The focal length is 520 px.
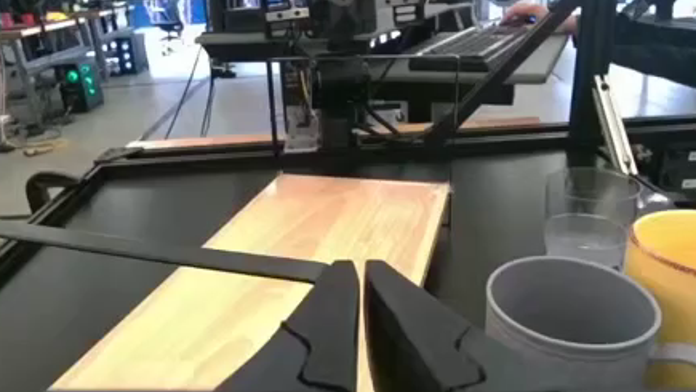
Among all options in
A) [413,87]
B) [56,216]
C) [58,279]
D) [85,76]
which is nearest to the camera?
[58,279]

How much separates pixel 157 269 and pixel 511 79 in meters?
0.691

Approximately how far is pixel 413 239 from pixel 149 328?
0.230 m

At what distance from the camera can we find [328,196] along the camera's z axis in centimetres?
54.9

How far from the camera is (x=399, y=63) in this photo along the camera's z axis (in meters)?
1.066

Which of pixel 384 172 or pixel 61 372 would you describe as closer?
pixel 61 372

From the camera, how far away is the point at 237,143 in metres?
0.840

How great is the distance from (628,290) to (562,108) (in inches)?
27.93

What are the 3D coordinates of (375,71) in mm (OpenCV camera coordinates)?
(54, -257, 1072)

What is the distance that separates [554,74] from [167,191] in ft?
2.304

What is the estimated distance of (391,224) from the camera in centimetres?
48.3

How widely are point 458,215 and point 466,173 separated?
0.420 ft

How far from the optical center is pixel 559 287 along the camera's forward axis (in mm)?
321

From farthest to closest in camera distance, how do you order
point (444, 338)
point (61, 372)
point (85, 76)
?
point (85, 76) → point (61, 372) → point (444, 338)

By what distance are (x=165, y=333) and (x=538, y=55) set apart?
2.794ft

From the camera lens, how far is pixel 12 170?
317.4 cm

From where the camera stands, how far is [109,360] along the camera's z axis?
32.1 cm

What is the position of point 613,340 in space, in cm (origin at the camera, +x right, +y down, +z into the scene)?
(14.7, 8.0, 29.6)

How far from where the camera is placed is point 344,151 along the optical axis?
78.4cm

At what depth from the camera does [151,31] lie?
4.724 metres

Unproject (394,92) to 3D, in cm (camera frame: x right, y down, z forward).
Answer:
(9.2, -21.1, 106.0)

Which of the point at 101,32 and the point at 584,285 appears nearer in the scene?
the point at 584,285

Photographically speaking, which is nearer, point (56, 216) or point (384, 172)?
point (56, 216)
